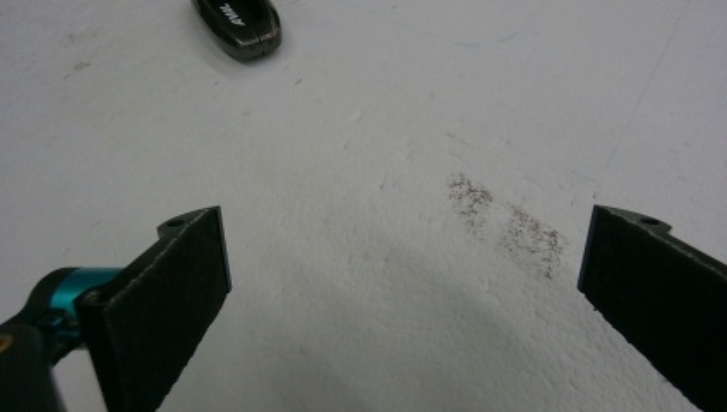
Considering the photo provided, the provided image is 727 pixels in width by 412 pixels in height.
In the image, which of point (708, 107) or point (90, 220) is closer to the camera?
point (90, 220)

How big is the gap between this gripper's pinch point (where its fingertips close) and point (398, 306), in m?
0.034

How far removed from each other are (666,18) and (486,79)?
0.408 ft

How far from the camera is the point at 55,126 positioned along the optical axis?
0.600 feet

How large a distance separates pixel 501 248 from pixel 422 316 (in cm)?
4.1

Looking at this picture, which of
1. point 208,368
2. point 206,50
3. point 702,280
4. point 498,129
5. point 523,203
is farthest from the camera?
point 206,50

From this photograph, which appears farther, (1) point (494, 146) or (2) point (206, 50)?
(2) point (206, 50)

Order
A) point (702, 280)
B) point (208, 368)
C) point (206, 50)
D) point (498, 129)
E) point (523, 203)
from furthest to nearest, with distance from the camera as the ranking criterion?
point (206, 50) → point (498, 129) → point (523, 203) → point (208, 368) → point (702, 280)

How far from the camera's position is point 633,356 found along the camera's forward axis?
0.118m

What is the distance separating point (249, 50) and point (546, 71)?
0.156 meters

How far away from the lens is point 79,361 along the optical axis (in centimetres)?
10.8

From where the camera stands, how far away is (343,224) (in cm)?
14.8

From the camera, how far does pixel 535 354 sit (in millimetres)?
120

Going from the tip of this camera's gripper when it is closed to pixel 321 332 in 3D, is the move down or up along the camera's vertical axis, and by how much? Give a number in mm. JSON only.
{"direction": "down", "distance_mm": 36}

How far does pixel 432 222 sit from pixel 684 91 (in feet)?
0.491

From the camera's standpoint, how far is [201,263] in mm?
81

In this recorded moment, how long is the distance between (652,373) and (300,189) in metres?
0.137

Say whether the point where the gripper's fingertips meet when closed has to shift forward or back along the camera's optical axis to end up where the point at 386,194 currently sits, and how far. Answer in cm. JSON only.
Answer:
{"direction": "forward", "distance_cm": 4.3}

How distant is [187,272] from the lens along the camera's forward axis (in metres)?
0.076

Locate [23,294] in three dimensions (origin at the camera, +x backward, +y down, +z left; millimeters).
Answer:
(-134, 32, 123)

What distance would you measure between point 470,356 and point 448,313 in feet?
0.049

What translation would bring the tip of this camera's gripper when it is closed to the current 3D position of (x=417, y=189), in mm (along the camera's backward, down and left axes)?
(-43, -13, -14)

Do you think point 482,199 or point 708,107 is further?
point 708,107

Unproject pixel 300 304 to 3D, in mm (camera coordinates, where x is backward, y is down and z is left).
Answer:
(-131, 35, 22)

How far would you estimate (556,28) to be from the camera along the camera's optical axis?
214 mm

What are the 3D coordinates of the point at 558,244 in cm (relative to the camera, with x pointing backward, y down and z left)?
(-14.0, 1.5, -7.4)

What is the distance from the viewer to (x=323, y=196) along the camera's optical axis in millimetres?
156
